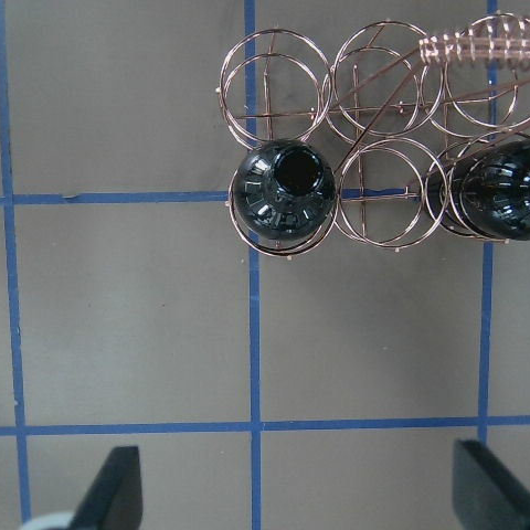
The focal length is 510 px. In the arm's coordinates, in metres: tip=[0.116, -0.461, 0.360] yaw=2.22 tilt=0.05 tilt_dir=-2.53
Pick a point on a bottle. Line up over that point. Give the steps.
Bottle: pixel (283, 181)
Spot straight below the gripper: (267, 307)
Gap right in the image: about 0.003 m
Gap up in the image: about 0.097 m
Image right, in the arm's axes = (cos(yaw), sin(yaw)) = (cos(2.22), sin(2.22)) = (-0.605, 0.797)
Image up, in the arm's axes = (-sin(yaw), cos(yaw)) = (-0.797, -0.605)
Move = gap right * image right + gap up * image up = 0.003 * (-0.605, 0.797) + 0.097 * (-0.797, -0.605) = (-0.079, -0.056) m
Target = tip + move = (0.116, -0.461) + (-0.079, -0.056) = (0.037, -0.517) m
Distance to move = sqrt((-0.079)^2 + (-0.056)^2) = 0.097 m
Lined up already (within 0.02 m)? 0.097 >= 0.02, so no
